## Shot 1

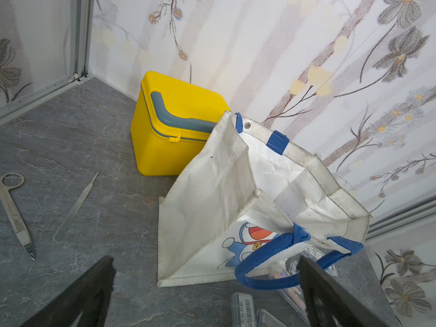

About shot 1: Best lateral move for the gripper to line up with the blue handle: right.
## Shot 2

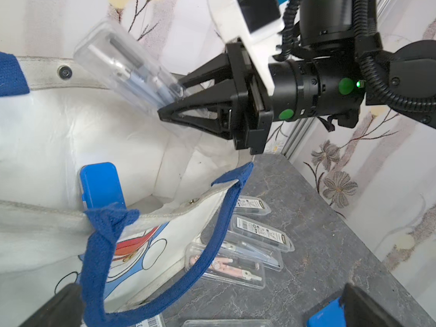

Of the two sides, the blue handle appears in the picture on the left.
